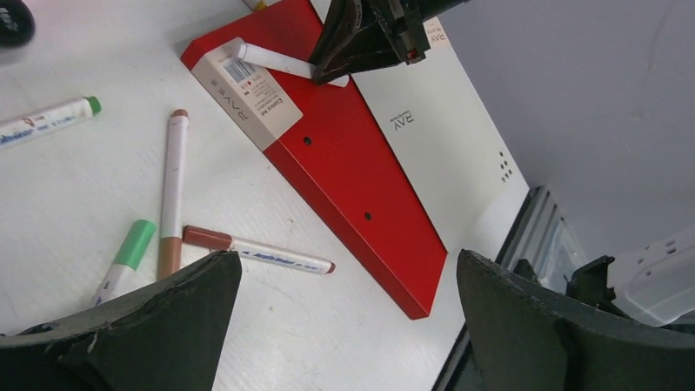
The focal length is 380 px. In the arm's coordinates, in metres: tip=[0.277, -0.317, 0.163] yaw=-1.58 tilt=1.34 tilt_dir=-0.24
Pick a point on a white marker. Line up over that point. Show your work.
White marker: pixel (4, 134)
Spot straight below the gripper: (200, 298)
Offset right in the image ≈ -0.119 m
Offset up in the image ≈ 0.072 m
Image right, in the arm's axes = (cos(yaw), sin(yaw)) = (cos(-1.58), sin(-1.58)) = (-0.009, -1.000)
Image up, in the arm's axes = (-sin(yaw), cos(yaw)) = (1.000, -0.009)
Move = offset right × image right + offset up × image up = -0.119 × (-0.009, -1.000) + 0.072 × (1.000, -0.009) = (0.073, 0.118) m
Goal = tip + move = (0.277, -0.317) + (0.073, 0.118) = (0.350, -0.199) m
Length of the move = √(0.073² + 0.118²) = 0.139 m
Lined up to begin with (within 0.02 m)? 0.139 ≥ 0.02, so no
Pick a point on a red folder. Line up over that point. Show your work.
Red folder: pixel (332, 157)
Spot straight below the gripper: (200, 298)
Offset right in the image ≈ 0.091 m
Offset up in the image ≈ 0.130 m
Image right, in the arm's axes = (cos(yaw), sin(yaw)) = (cos(-1.58), sin(-1.58)) = (-0.009, -1.000)
Image up, in the arm's axes = (-sin(yaw), cos(yaw)) = (1.000, -0.009)
Move = offset right × image right + offset up × image up = 0.091 × (-0.009, -1.000) + 0.130 × (1.000, -0.009) = (0.129, -0.092) m
Goal = tip + move = (0.277, -0.317) + (0.129, -0.092) = (0.406, -0.409) m
Length of the move = √(0.129² + (-0.092)²) = 0.158 m
Lined up to begin with (within 0.02 m)? 0.158 ≥ 0.02, so no
